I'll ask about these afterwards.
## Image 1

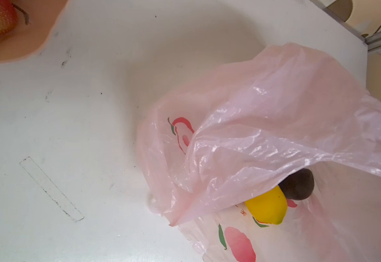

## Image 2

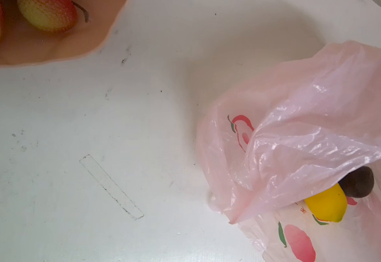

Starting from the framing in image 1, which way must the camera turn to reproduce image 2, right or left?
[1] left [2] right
[1] left
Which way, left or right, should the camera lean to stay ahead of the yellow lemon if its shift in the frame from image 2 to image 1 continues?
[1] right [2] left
[2] left
